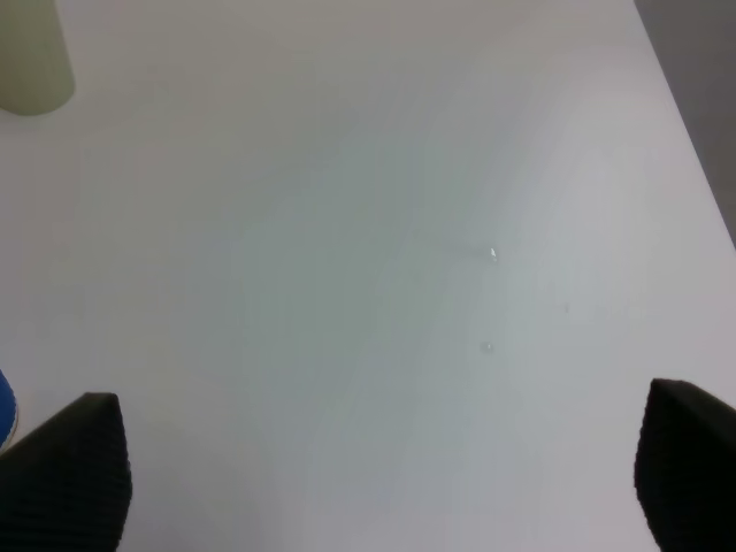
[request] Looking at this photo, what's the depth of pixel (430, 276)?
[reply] 42.5 centimetres
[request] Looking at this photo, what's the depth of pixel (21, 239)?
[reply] 40.6 centimetres
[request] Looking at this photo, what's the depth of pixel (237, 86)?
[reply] 50.9 centimetres
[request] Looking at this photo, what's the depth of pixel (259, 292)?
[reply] 40.4 centimetres
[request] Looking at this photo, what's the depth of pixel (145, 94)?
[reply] 49.3 centimetres
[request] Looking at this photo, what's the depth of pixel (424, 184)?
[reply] 47.2 centimetres
